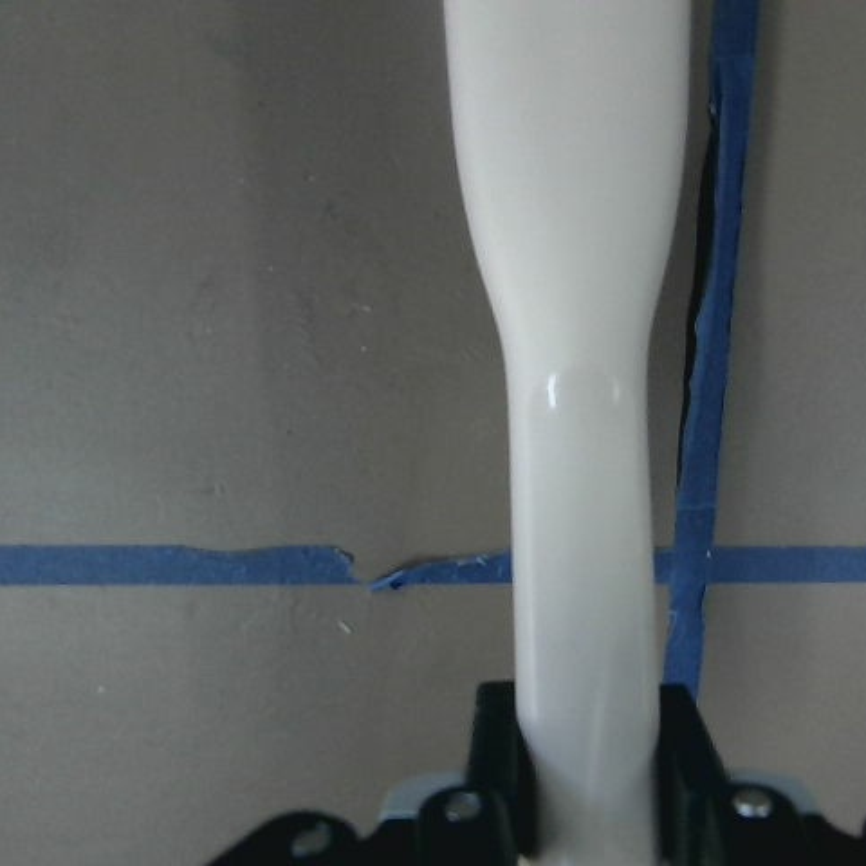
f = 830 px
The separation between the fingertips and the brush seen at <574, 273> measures 0.09 meters.
